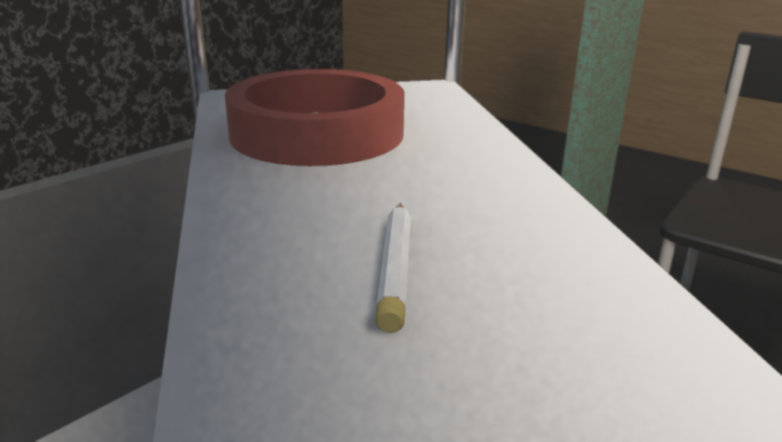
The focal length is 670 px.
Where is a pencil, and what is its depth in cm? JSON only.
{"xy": [394, 272], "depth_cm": 22.6}
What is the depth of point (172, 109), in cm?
331.9
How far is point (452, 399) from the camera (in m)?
0.184
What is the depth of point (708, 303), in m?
2.122
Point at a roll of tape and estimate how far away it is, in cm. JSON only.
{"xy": [315, 130], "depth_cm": 32.4}
